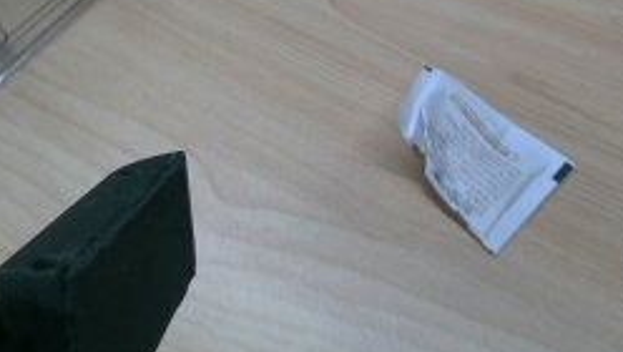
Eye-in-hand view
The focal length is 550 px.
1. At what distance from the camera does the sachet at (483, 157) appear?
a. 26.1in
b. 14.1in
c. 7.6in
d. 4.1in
c
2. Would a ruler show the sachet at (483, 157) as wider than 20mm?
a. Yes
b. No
a
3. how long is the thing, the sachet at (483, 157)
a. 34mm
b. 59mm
b
